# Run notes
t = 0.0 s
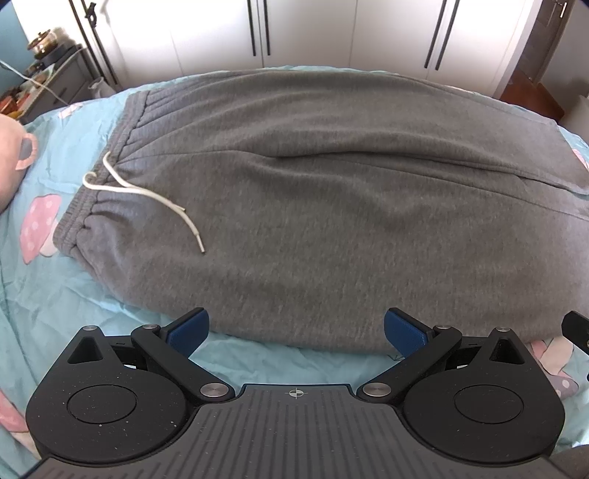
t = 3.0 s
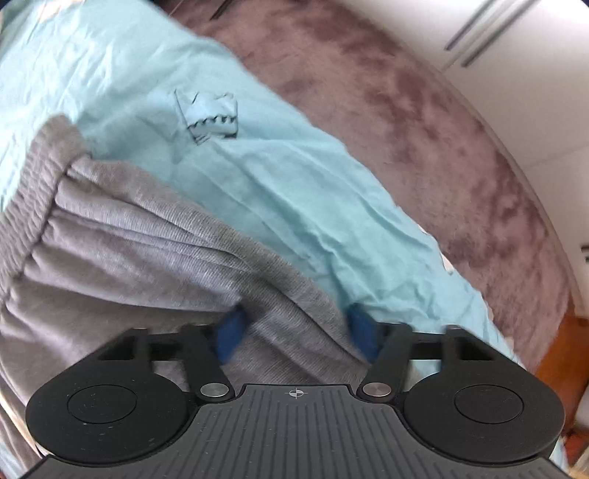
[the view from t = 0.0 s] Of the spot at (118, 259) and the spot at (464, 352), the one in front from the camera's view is the spot at (464, 352).
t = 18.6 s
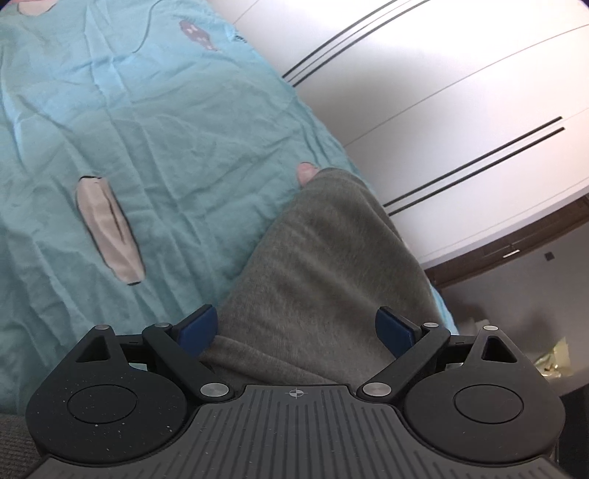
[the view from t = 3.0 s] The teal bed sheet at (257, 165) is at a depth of 6.3 in.
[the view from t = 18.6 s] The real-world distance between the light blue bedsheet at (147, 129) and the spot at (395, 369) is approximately 9.7 in.
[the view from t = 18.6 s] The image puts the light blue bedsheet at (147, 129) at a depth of 7.9 in.
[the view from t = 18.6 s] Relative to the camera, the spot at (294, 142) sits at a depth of 14.5 in.
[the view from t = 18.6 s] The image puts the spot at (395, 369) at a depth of 2.7 in.
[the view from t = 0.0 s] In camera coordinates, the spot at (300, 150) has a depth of 12.4 in.
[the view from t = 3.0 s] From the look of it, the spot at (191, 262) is 4.6 in from the camera.
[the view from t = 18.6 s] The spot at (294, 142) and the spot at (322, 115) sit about 36.7 in from each other.
